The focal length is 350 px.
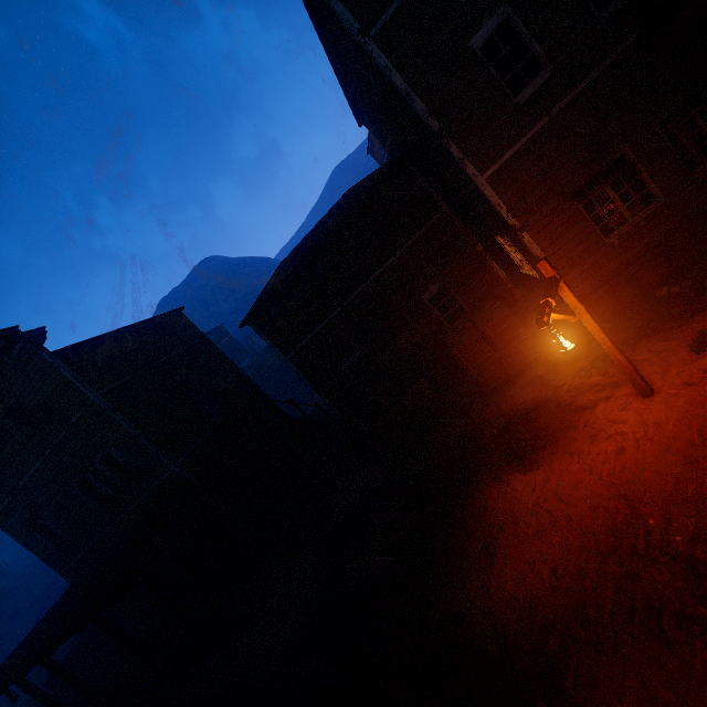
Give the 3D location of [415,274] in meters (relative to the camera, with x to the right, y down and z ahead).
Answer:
(2.16, -2.73, 12.23)

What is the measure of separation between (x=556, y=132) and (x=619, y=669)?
962 centimetres

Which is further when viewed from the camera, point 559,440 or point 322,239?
point 322,239

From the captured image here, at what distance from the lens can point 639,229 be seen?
8359 mm

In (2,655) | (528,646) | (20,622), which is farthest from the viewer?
(20,622)

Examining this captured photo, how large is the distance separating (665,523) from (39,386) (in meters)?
18.6

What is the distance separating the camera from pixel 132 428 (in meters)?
13.6

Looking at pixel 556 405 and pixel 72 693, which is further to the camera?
pixel 72 693

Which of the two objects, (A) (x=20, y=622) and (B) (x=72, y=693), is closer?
(B) (x=72, y=693)

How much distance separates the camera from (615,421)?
22.4 feet

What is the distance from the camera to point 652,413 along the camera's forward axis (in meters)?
6.37

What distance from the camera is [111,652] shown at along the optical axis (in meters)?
15.8

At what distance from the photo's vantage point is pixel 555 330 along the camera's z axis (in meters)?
5.38

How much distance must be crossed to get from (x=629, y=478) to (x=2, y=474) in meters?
22.3

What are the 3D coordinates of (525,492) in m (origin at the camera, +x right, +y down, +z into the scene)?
(3.45, 2.79, 7.11)

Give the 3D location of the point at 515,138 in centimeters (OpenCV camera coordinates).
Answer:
(372, -494, 812)

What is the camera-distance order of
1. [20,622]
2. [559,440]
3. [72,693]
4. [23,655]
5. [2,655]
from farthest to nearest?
[20,622] → [2,655] → [72,693] → [23,655] → [559,440]

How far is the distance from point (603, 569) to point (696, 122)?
928cm

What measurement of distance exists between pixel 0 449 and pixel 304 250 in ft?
50.6

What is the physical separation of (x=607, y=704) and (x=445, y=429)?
24.4ft

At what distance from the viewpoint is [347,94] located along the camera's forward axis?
14648 mm

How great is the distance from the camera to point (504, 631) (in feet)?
17.8

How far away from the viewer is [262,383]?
1452 inches
